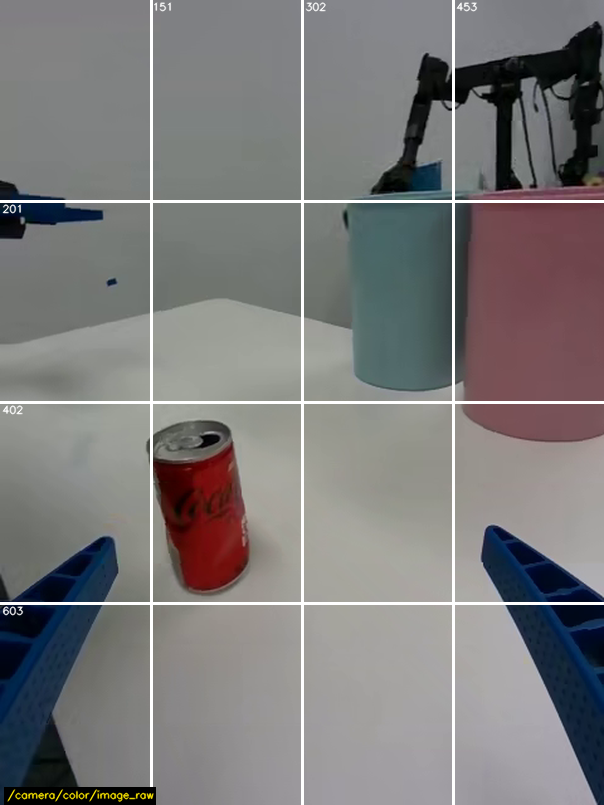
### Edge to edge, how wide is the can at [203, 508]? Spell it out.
five centimetres

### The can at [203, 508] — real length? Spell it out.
eleven centimetres

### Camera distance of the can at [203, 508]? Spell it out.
twenty-nine centimetres

